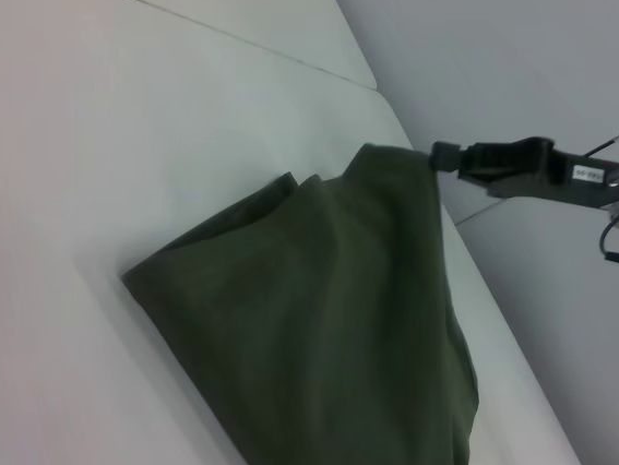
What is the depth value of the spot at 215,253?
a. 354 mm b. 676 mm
a. 354 mm
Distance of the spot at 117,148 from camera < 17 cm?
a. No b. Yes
a. No
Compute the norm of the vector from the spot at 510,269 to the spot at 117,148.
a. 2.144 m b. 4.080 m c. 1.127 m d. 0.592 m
d. 0.592 m
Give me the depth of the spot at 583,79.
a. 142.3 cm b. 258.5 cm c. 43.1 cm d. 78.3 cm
d. 78.3 cm
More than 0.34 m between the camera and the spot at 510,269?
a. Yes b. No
a. Yes
